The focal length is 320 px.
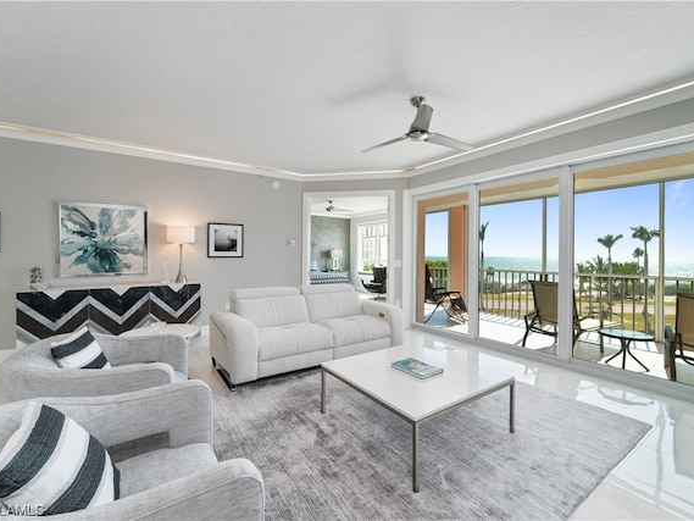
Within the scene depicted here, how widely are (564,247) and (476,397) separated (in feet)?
7.79

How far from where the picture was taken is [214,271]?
483 centimetres

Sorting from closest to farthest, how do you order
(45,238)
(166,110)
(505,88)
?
(505,88) → (166,110) → (45,238)

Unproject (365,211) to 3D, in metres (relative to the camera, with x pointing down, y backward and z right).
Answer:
(-1.53, -10.09, 0.59)

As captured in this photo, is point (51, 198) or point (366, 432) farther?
point (51, 198)

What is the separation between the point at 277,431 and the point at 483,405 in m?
1.59

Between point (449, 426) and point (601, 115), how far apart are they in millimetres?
3163

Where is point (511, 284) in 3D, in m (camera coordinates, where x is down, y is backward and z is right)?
(0.32, -4.18, 2.16)

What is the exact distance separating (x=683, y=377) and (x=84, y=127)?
20.6ft

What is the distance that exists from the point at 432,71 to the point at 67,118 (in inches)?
141

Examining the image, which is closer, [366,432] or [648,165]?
[366,432]

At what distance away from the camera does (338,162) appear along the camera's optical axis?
481cm

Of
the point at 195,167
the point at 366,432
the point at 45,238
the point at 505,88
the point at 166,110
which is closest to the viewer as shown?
the point at 366,432

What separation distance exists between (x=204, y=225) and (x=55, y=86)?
2262 mm

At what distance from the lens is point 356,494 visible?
5.37 ft

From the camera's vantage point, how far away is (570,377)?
3.15 m

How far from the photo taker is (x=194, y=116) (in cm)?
322

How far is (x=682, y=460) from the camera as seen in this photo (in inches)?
73.8

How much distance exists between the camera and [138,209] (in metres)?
4.23

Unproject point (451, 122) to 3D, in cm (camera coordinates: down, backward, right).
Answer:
(-143, -332, 109)

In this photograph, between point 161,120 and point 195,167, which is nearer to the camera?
point 161,120

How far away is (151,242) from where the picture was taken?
437cm

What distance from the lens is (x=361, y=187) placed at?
17.8 feet
